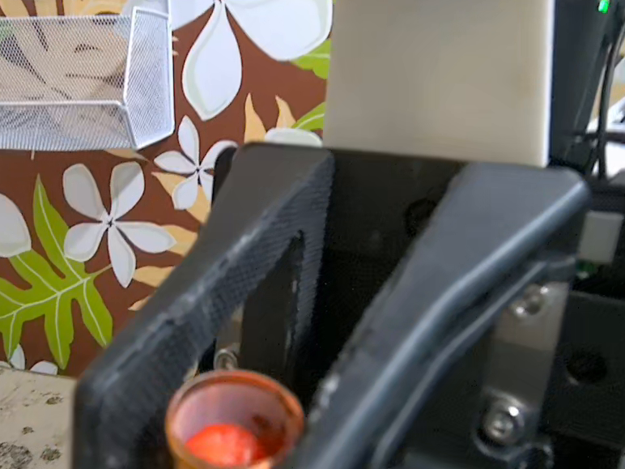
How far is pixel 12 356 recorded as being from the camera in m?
0.691

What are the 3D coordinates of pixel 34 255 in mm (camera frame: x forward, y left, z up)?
(658, 361, -25)

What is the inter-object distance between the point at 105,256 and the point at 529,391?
2.062ft

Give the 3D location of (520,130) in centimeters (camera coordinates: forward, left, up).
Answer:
(12.5, -4.2, 1.9)

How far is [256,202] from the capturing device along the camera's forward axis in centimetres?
9.5

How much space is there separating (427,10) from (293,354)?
7.1 centimetres

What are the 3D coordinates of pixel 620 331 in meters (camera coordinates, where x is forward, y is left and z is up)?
(0.111, -0.056, -0.018)

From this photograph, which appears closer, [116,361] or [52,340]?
[116,361]

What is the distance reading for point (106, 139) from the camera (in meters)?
0.506

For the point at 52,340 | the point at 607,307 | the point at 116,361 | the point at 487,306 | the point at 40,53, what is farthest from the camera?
the point at 52,340

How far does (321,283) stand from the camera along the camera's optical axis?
0.127 metres

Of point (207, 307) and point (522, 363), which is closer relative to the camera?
point (207, 307)

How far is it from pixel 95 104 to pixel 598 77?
390mm

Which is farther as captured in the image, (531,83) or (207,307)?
(531,83)

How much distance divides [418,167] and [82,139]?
47.0 cm

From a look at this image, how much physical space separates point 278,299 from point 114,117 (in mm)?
416

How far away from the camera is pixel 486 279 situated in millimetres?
79

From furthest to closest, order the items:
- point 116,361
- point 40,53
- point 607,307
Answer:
point 40,53 → point 607,307 → point 116,361

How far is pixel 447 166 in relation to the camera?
116 mm

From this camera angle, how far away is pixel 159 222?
2.112ft

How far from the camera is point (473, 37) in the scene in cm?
12.1

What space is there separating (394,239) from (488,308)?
0.121ft

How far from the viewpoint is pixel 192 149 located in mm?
625
